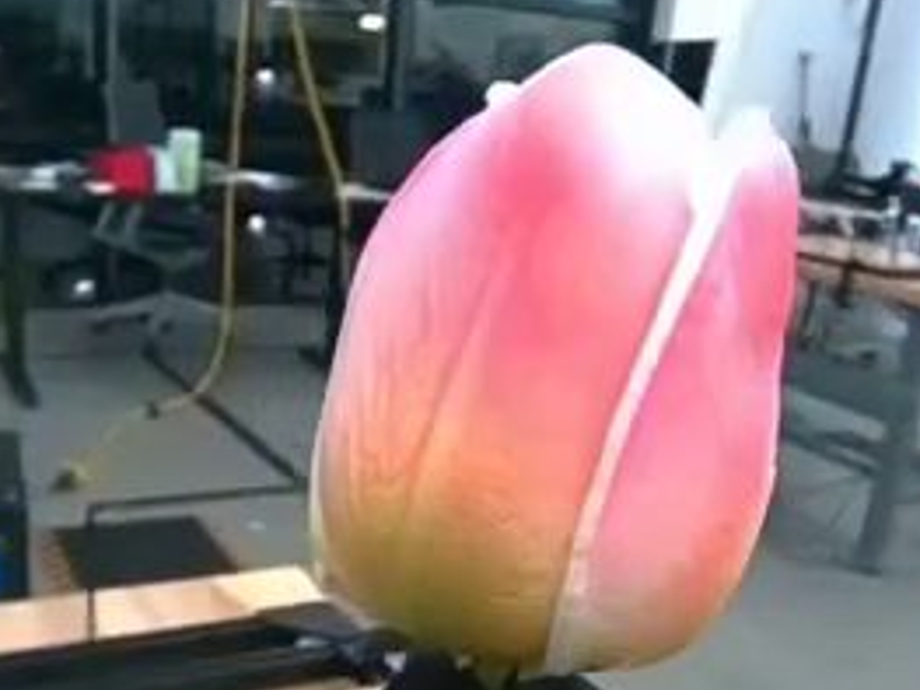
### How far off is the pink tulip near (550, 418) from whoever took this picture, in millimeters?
The camera is 92 millimeters from the pink tulip near (550, 418).

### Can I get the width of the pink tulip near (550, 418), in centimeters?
About 3.8 centimeters.

